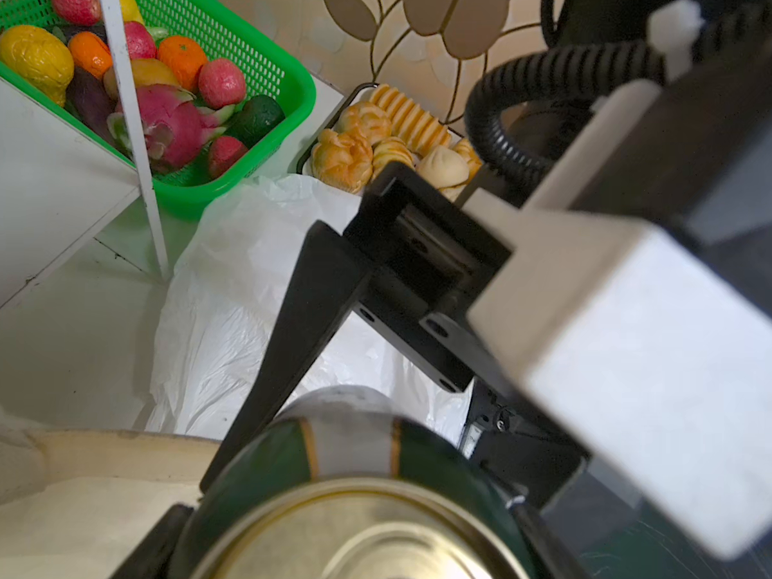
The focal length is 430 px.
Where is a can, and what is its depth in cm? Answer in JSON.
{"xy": [350, 571], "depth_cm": 6.3}
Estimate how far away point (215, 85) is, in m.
0.56
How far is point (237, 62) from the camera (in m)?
0.59
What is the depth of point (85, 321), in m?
0.44
